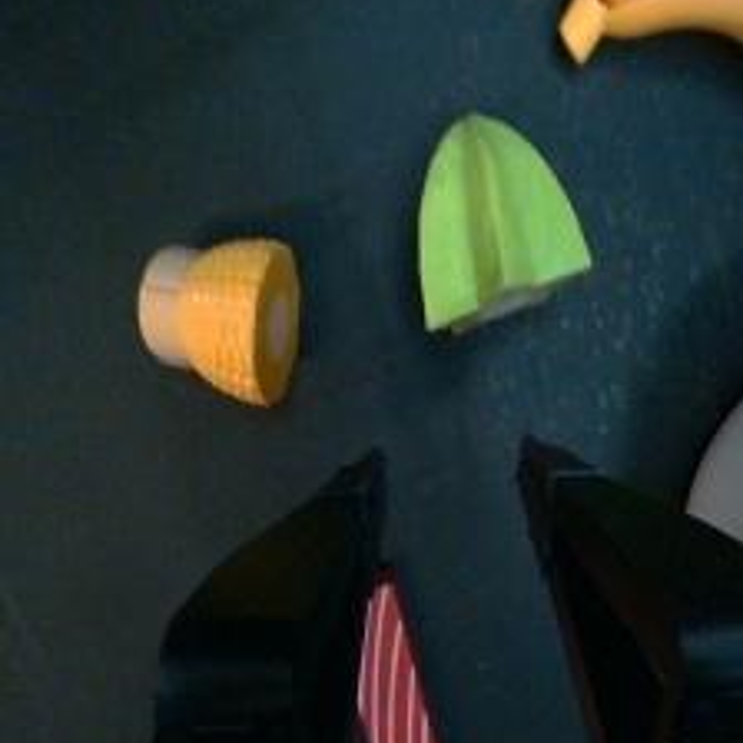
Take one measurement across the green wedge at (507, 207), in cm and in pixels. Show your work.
True span: about 4.4 cm
Endpoints: (418, 240), (561, 188)
Apparent span = sqrt((561 - 418)^2 + (240 - 188)^2) = 152 px
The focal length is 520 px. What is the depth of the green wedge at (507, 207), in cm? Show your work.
Depth = focal length * true span / apparent span = 520 * 4.4 / 152 = 15.1 cm
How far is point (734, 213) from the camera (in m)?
0.18
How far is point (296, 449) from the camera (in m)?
0.19
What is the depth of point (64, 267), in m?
0.18
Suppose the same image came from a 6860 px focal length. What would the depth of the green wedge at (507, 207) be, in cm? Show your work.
Depth = focal length * true span / apparent span = 6860 * 4.4 / 152 = 198.6 cm
